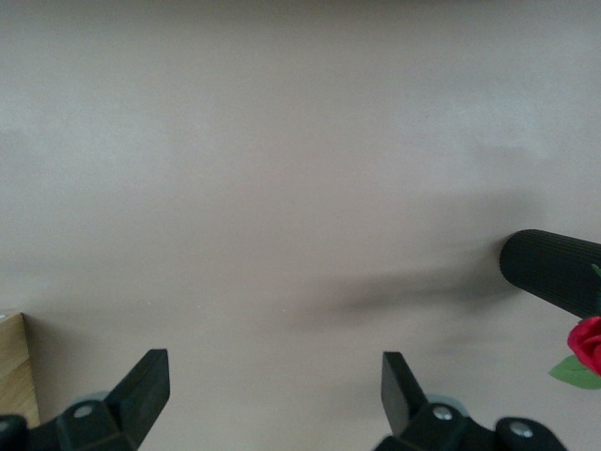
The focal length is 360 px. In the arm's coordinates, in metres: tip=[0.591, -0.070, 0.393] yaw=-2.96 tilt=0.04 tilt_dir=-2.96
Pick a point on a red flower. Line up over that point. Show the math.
Red flower: pixel (585, 335)
Going straight down, the gripper lands at: (283, 236)
Error right in the picture ≈ 0.231 m
Error up in the picture ≈ -0.040 m
Picture right, in the arm's axes = (cos(yaw), sin(yaw)) = (cos(-2.96), sin(-2.96)) = (-0.984, -0.181)
Picture up, in the arm's axes = (-sin(yaw), cos(yaw)) = (0.181, -0.984)
Move = error right × picture right + error up × picture up = 0.231 × (-0.984, -0.181) + (-0.040) × (0.181, -0.984) = (-0.235, -0.002) m
Target = tip + move = (0.591, -0.070) + (-0.235, -0.002) = (0.356, -0.072) m
Distance to move = √((-0.235)² + (-0.002)²) = 0.235 m
Already lined up (within 0.02 m)? 0.235 ≥ 0.02, so no
